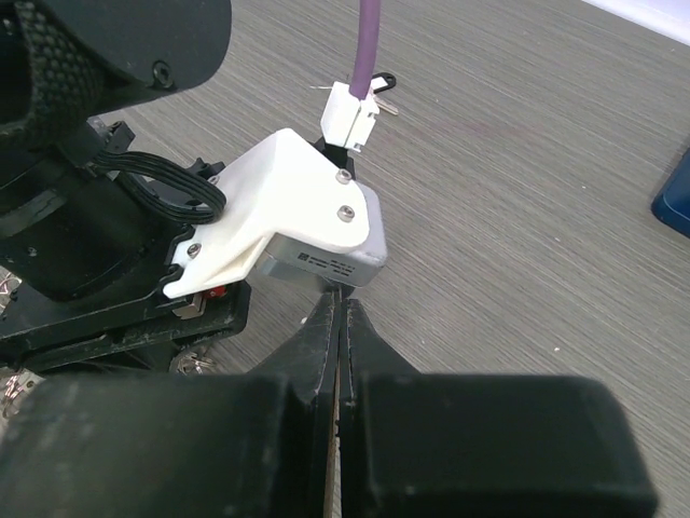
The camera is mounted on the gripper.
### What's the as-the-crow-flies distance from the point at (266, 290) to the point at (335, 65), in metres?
0.256 m

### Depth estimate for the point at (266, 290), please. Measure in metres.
0.301 m

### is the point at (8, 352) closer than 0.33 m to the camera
Yes

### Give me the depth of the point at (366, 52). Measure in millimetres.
143 mm

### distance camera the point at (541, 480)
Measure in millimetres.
30 mm

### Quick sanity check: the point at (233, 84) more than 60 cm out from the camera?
No

